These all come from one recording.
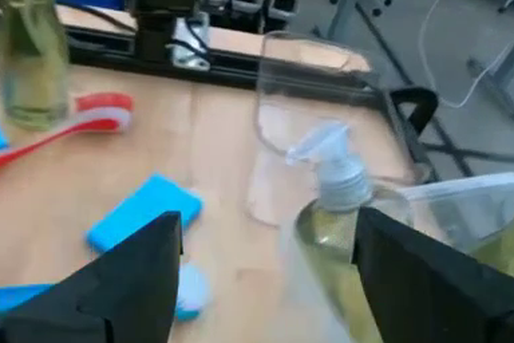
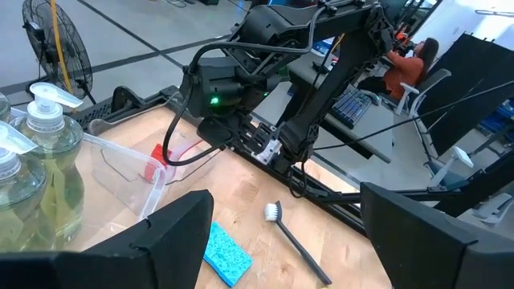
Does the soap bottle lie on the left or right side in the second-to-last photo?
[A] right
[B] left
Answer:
B
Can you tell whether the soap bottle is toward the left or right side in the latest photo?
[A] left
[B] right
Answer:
A
